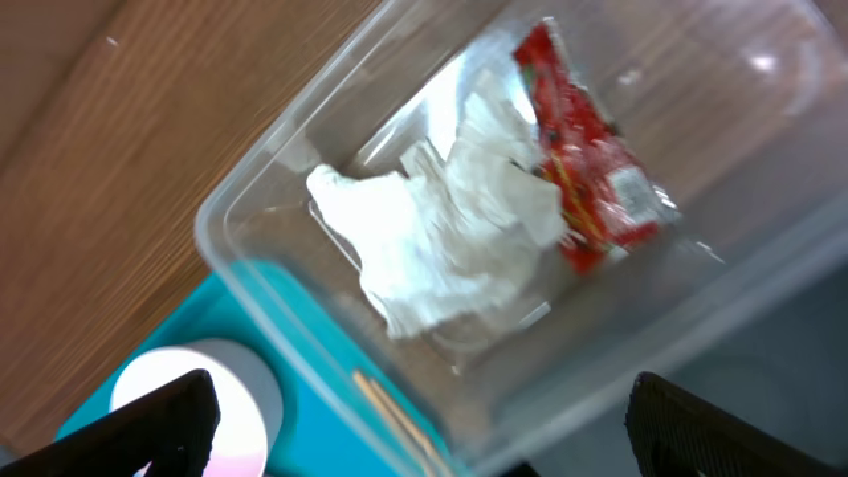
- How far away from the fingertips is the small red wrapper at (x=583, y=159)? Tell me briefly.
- Approximately 18.6 centimeters.
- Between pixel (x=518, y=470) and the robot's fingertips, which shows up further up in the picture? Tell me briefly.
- In the picture, the robot's fingertips appear further up.
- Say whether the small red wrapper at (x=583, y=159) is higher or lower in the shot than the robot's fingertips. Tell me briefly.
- The small red wrapper at (x=583, y=159) is higher in the shot.
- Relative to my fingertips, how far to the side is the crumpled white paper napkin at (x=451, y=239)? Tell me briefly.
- Approximately 1.7 centimeters to the right.
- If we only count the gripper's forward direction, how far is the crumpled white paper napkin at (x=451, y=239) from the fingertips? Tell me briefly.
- 15.7 centimeters or so.
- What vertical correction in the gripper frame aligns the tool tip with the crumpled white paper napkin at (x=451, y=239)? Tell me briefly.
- Move 3.5 centimeters down.
